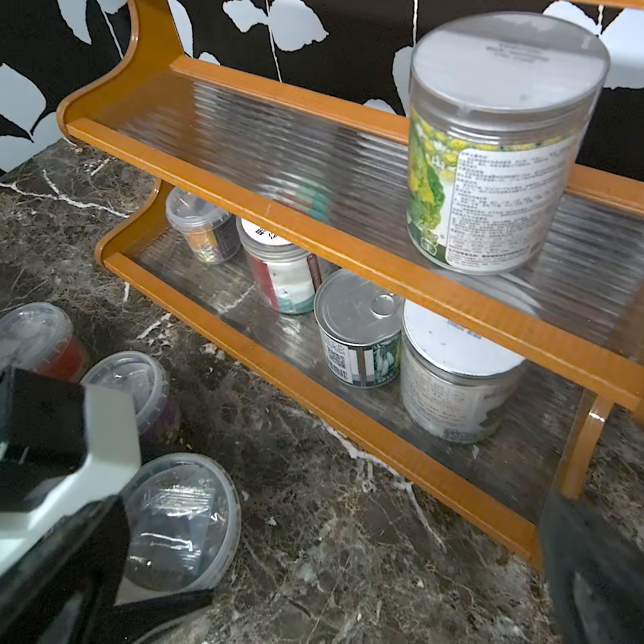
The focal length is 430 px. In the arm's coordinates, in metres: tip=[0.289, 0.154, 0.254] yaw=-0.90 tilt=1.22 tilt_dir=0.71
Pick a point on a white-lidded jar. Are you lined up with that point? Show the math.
White-lidded jar: pixel (506, 73)
Spot straight below the gripper: (367, 639)
Gap right in the image ≈ 0.077 m
Gap up in the image ≈ 0.158 m
Image right, in the arm's axes = (cos(yaw), sin(yaw)) = (cos(-0.90), sin(-0.90)) = (0.622, -0.783)
Image up, in the arm's axes = (-sin(yaw), cos(yaw)) = (0.783, 0.622)
Move = gap right * image right + gap up * image up = 0.077 * (0.622, -0.783) + 0.158 * (0.783, 0.622) = (0.172, 0.038) m
New position = tip + move = (0.289, 0.154) + (0.172, 0.038) = (0.461, 0.192) m
Length of the move = sqrt(0.172^2 + 0.038^2) = 0.176 m
Lined up (within 0.02 m)? 0.176 >= 0.02, so no
